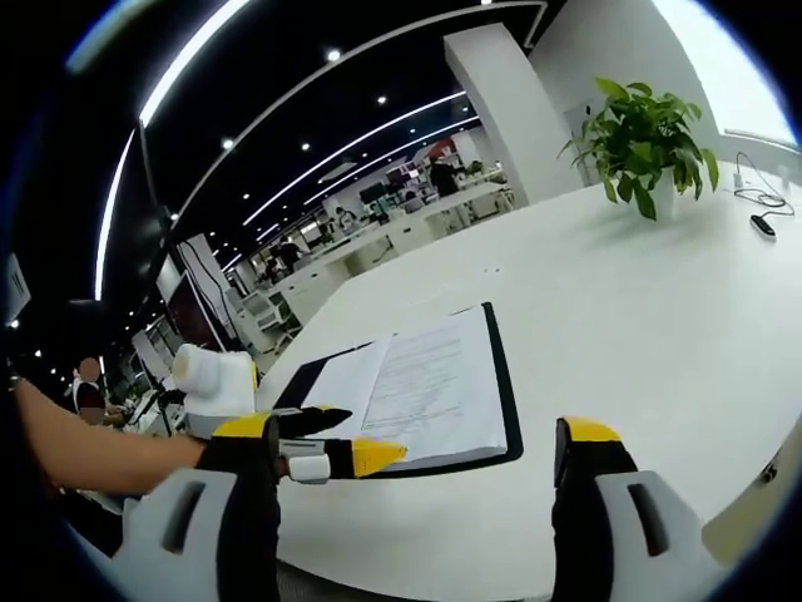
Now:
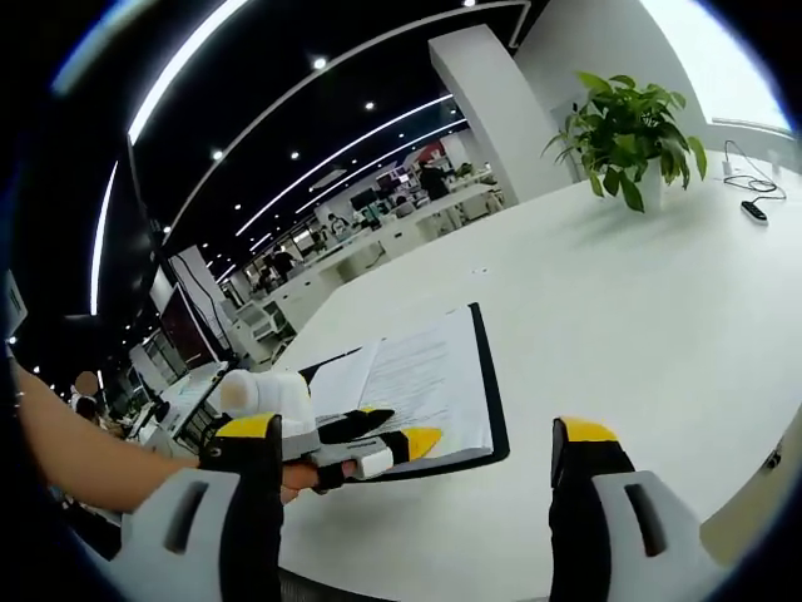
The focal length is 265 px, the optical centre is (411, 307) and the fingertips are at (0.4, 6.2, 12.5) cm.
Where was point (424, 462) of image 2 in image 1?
[435, 459]
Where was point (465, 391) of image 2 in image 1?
[479, 389]
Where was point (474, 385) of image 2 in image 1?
[488, 383]
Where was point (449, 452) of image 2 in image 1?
[461, 450]
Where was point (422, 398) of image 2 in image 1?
[436, 394]
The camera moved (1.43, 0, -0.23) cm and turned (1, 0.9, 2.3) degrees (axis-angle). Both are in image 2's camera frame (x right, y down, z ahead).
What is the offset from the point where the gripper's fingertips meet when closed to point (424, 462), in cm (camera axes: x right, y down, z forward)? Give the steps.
Match in image 1: (435, 459)
Lens distortion: too large to triangulate
Depth by eye: about 23.5 cm
Right of the camera: about 1.2 cm
Down from the camera: about 15.6 cm
Offset = (right, down, depth) - fingertips = (1.2, 15.6, 23.5) - (0.4, 6.2, 12.5) = (0.8, 9.4, 11.0) cm
Is that point where the fingertips would close? no
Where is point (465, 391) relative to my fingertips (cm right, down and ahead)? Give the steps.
Match in image 1: (479, 389)
Lens distortion: too large to triangulate
Depth by eye: about 29.3 cm
Right of the camera: about 6.3 cm
Down from the camera: about 9.8 cm
Offset = (right, down, depth) - fingertips = (6.3, 9.8, 29.3) - (0.4, 6.2, 12.5) = (5.9, 3.6, 16.8) cm
Is that point where the fingertips would close? no
